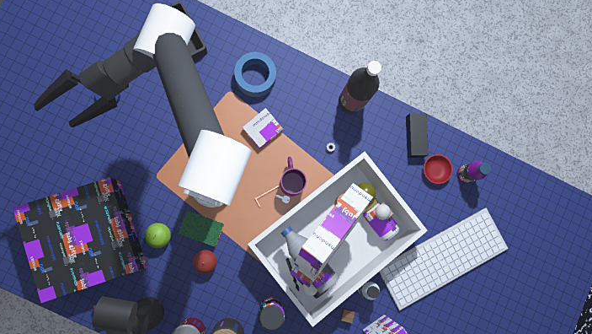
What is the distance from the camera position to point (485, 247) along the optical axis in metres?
1.39

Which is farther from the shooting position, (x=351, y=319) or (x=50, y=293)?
(x=351, y=319)

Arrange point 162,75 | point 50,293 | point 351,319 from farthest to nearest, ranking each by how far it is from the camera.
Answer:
point 351,319, point 50,293, point 162,75

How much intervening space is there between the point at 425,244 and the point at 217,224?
0.57 m

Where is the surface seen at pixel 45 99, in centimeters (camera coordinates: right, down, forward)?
(-48.1, -13.0, 98.5)

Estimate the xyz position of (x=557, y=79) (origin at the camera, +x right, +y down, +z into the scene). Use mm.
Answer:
(1222, -408, 2333)

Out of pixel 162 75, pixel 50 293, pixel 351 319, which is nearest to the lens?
pixel 162 75

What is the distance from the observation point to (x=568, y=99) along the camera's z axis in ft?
7.62

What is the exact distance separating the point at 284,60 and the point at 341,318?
0.73 metres

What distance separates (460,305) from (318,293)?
41.1 centimetres

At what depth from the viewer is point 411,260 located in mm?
1372

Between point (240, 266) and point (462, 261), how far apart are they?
615mm

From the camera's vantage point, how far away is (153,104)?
1.40 meters

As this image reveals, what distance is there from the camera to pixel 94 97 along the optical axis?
139.1cm

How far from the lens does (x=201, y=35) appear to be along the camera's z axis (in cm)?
143.3

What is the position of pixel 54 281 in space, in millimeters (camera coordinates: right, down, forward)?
(-585, 277, 1229)

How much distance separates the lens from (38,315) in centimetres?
205.5

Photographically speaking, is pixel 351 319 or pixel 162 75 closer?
pixel 162 75

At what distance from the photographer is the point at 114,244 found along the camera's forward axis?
1249mm

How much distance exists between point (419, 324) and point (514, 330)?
27.2 cm

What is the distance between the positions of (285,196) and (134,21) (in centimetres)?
64.2

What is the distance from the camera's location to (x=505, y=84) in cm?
231.3
